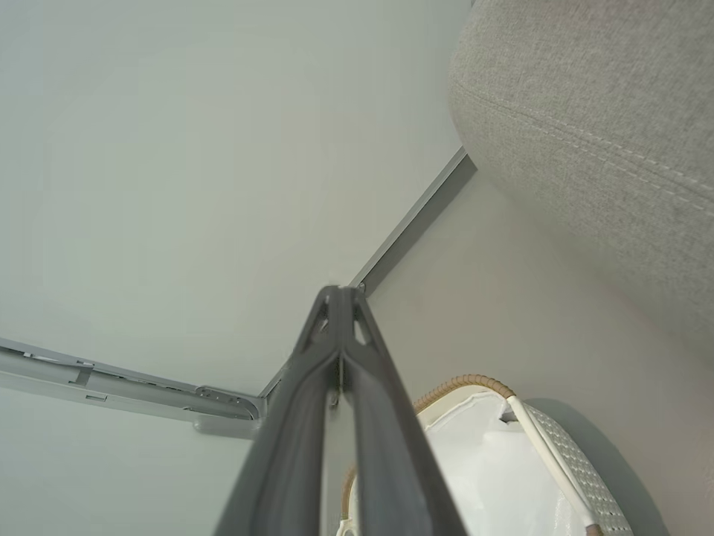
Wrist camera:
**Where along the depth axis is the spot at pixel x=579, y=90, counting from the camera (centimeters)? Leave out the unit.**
20.3

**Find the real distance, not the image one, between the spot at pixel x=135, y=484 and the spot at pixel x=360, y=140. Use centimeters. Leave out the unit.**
71.0

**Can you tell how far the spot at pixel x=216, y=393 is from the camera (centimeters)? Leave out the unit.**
87.6

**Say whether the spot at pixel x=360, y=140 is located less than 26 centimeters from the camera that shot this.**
No.

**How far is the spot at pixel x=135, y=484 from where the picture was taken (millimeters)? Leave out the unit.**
595

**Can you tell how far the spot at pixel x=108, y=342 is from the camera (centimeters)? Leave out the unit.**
71.4

